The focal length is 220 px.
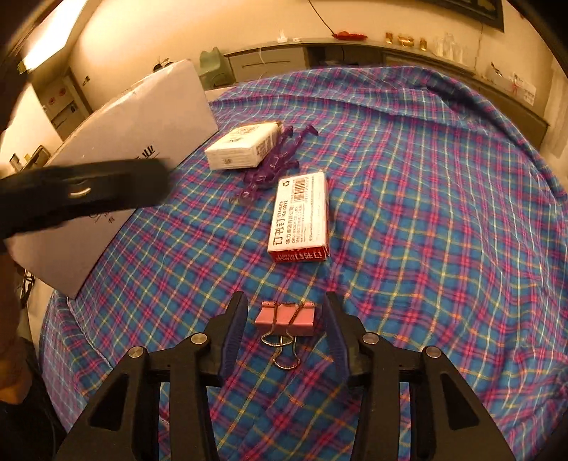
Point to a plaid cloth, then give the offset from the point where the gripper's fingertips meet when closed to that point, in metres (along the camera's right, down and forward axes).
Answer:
[426,213], offset (0.103, -0.056, 0.004)

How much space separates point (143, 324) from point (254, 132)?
194 mm

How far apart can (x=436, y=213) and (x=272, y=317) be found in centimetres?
13.5

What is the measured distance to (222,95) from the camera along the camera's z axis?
342mm

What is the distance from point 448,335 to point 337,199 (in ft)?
0.40

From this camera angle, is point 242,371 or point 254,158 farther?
point 254,158

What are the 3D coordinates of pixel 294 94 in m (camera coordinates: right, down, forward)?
(0.017, -0.217, 0.272)

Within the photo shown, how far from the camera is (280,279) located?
13.6 cm

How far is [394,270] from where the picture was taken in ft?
0.39

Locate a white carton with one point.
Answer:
(241, 145)

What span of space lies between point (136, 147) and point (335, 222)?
8.58 inches

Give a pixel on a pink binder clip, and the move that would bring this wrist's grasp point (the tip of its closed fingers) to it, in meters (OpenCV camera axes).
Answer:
(284, 316), offset (0.000, 0.005, -0.016)

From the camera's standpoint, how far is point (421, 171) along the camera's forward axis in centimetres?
15.5

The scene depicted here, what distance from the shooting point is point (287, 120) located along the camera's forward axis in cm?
24.3

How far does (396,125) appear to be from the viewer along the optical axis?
200 millimetres

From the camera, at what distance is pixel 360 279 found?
0.12m

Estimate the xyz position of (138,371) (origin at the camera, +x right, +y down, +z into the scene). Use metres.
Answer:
(-0.050, 0.045, 0.052)

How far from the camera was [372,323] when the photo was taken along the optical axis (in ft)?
0.34

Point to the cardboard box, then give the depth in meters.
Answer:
(142, 117), 0.171 meters

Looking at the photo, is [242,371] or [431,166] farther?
[431,166]
